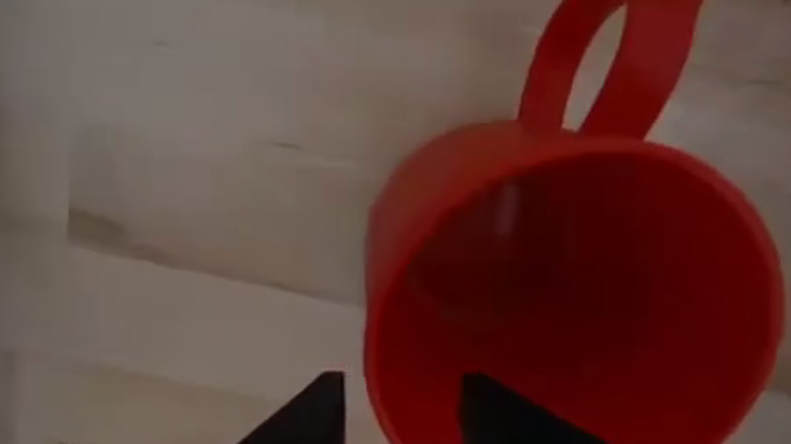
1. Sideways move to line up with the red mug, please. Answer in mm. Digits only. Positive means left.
-64
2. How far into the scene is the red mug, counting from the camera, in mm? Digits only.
191
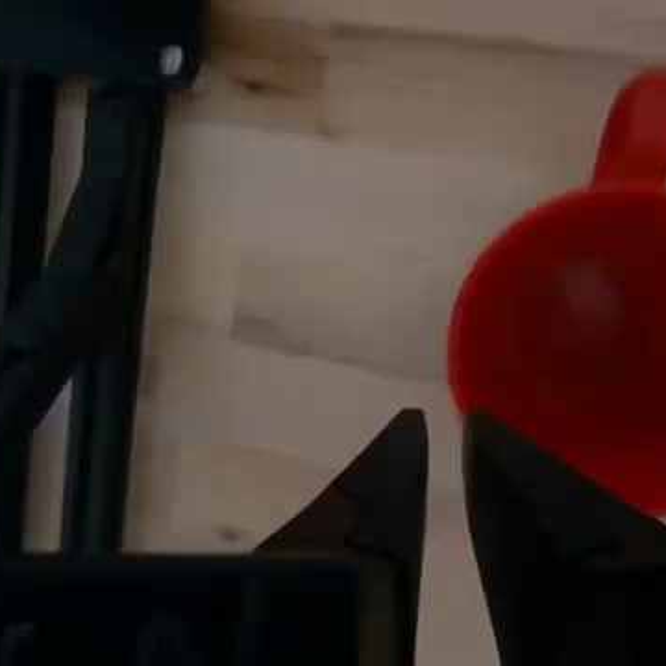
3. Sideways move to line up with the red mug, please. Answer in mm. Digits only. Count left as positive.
-78
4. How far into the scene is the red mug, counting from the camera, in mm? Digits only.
224
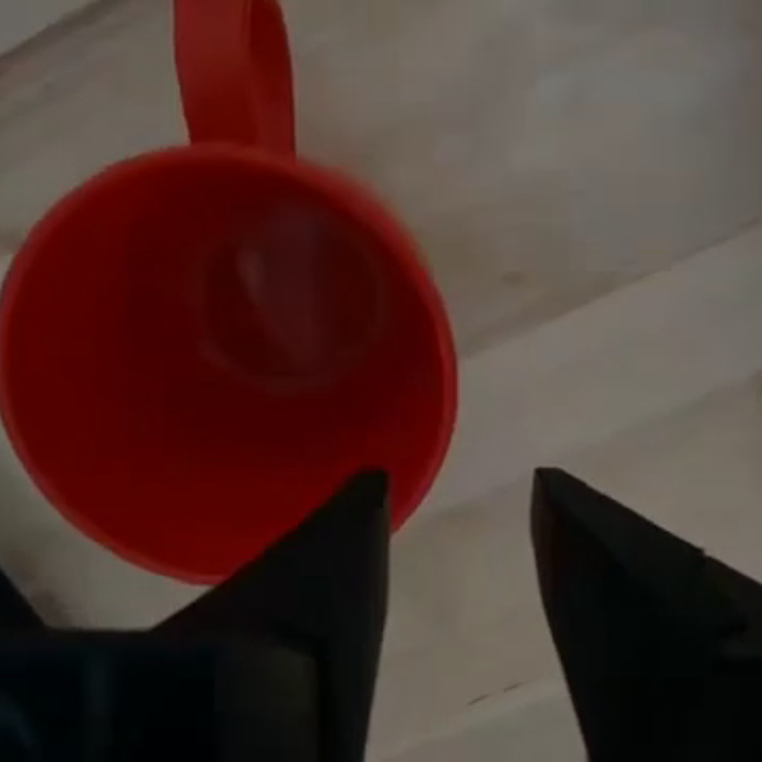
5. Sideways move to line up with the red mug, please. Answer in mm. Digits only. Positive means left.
42
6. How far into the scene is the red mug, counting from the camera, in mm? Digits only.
188
